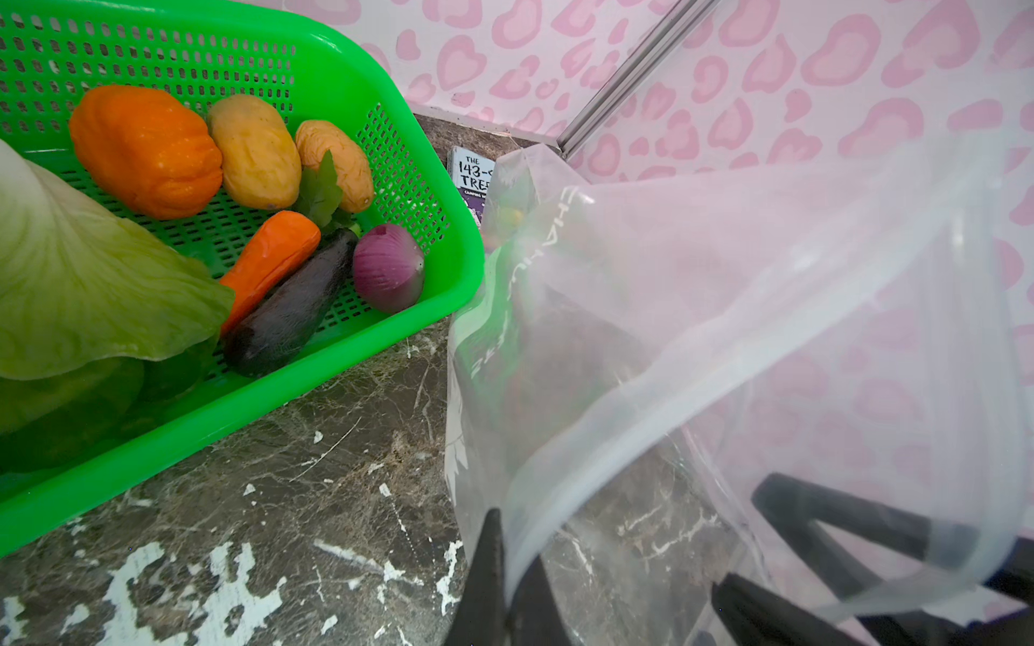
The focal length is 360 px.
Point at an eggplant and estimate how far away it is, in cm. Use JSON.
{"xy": [267, 339], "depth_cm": 25.6}
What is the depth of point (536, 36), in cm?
50.3
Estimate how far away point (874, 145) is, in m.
0.444
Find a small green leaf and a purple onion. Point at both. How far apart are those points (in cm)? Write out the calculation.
Small green leaf: pixel (318, 203), depth ≈ 31.4 cm
Purple onion: pixel (389, 257), depth ≈ 30.7 cm
Difference across the image ≈ 7.9 cm
Depth difference = 31.4 - 30.7 = 0.7 cm
Straight-line distance = √(difference across the image² + depth difference²) = √(7.9² + 0.7²) = 7.9 cm
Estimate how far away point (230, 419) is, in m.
0.185
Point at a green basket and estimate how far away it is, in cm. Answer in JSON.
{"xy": [213, 50], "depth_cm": 27.2}
